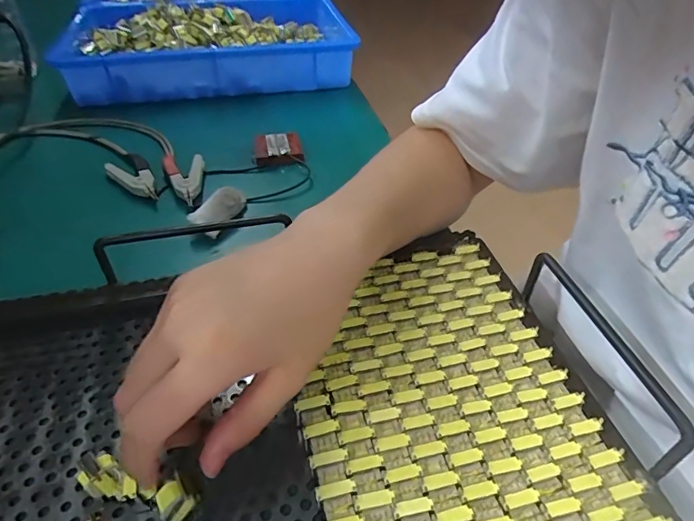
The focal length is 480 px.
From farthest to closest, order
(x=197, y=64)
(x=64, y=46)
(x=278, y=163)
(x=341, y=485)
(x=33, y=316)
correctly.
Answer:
(x=64, y=46) → (x=197, y=64) → (x=278, y=163) → (x=33, y=316) → (x=341, y=485)

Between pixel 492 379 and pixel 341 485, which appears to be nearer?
pixel 341 485

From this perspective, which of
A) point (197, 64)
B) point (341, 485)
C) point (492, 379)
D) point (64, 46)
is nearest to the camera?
point (341, 485)

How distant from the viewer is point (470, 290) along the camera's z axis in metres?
0.333

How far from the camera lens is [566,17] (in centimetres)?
25.9

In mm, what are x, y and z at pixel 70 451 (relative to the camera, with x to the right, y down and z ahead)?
(-150, 104, 260)

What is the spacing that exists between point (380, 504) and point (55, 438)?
18.3 centimetres

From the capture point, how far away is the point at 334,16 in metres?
0.753

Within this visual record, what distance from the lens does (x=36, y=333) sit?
0.315 metres

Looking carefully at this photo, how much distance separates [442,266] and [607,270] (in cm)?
10.9

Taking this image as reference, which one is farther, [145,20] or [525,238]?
[145,20]

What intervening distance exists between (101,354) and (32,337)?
51 mm

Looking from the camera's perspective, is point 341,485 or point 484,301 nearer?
point 341,485

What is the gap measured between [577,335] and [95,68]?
23.11 inches

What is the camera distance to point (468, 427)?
25.7cm

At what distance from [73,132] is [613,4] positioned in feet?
1.772

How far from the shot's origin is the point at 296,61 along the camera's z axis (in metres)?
0.600

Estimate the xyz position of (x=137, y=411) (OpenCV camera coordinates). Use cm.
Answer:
(-8.7, 6.3, 19.9)

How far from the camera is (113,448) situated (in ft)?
0.862

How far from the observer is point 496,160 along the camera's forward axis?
1.165ft

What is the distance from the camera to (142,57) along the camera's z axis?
0.561 m

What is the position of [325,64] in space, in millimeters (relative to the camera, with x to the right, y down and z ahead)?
(-28, -250, 608)

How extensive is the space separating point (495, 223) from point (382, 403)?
396mm
